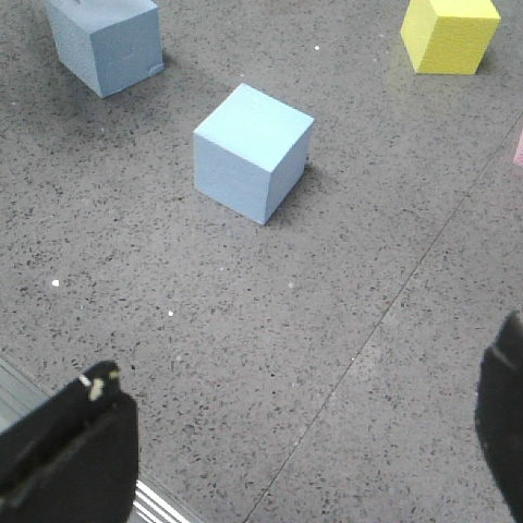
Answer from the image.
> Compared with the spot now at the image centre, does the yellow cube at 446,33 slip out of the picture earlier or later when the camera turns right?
later
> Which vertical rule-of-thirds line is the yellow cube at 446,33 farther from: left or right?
left
